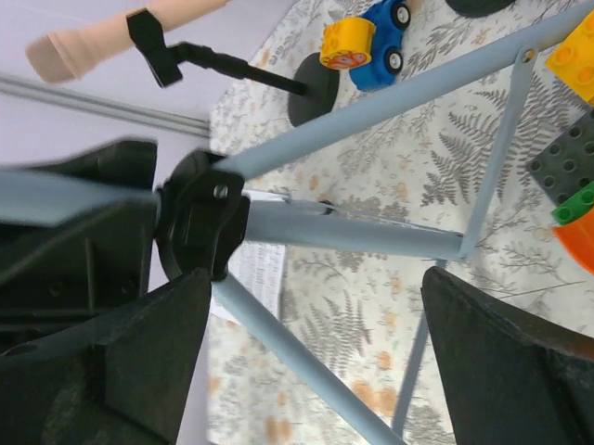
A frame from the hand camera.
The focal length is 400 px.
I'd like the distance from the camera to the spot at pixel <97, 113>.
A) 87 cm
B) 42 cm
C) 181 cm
A) 87 cm

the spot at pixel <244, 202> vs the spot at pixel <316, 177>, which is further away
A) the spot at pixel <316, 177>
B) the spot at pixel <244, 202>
A) the spot at pixel <316, 177>

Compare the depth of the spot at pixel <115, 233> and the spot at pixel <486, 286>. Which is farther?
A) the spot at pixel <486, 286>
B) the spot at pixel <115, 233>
A) the spot at pixel <486, 286>

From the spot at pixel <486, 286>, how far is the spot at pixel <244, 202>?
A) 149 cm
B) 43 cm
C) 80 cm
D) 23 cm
D) 23 cm

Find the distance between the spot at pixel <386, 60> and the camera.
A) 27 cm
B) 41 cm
B) 41 cm

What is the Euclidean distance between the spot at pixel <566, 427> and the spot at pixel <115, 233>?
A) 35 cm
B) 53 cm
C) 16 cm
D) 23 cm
C) 16 cm

